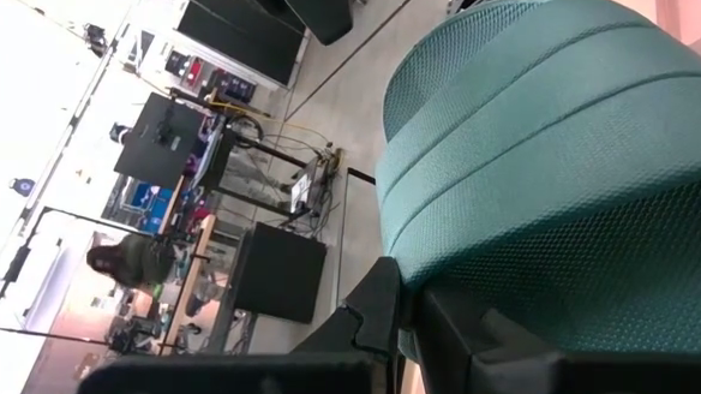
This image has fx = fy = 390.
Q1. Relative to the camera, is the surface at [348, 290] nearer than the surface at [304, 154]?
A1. Yes

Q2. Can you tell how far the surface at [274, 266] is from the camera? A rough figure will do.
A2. 2.8 m

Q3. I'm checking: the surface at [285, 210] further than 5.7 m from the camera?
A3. No

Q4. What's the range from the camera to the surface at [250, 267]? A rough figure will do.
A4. 2.7 m

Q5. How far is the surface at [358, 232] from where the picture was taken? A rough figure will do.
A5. 2.7 m

